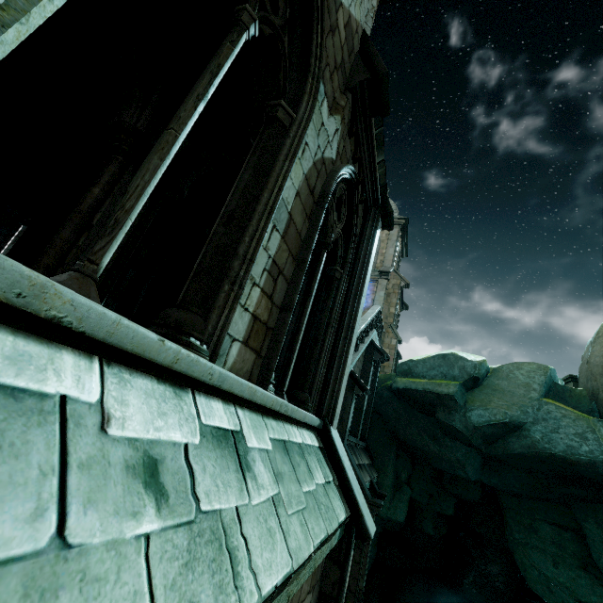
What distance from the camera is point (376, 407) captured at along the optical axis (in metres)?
16.8

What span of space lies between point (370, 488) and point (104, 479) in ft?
42.5

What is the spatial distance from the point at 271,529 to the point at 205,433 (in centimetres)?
92

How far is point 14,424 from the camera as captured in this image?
1025mm

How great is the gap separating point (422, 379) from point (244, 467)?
46.2 feet

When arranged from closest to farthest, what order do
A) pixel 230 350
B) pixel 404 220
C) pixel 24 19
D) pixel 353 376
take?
1. pixel 24 19
2. pixel 230 350
3. pixel 353 376
4. pixel 404 220

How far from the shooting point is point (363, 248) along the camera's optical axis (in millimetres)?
6918

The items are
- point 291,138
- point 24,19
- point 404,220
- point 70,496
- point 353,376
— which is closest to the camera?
point 70,496

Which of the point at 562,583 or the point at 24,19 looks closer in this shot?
the point at 24,19

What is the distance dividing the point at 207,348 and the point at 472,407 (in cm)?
1364

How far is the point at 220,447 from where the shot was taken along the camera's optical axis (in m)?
2.17

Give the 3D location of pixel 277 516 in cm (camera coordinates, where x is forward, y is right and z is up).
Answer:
(243, -19, -174)

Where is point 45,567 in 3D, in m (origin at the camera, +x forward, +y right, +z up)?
(0.91, -0.77, -0.81)

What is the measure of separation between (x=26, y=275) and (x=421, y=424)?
53.2 ft

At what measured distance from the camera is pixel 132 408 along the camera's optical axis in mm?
1551

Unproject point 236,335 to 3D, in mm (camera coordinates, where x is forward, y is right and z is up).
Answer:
(2895, -629, -330)

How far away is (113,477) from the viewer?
49.8 inches

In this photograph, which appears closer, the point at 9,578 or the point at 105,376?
the point at 9,578

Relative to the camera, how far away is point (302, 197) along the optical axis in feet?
12.9

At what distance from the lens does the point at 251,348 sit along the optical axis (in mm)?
3188

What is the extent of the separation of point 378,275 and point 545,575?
18.1 metres

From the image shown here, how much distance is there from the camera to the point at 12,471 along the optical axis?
95cm

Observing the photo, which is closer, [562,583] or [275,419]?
[275,419]
